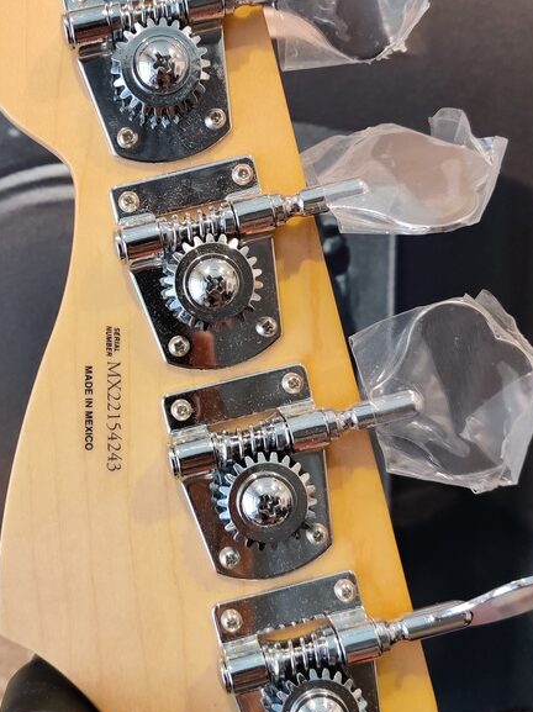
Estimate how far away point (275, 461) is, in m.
0.196
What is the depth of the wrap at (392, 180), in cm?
20.3
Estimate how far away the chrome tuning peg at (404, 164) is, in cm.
20.3
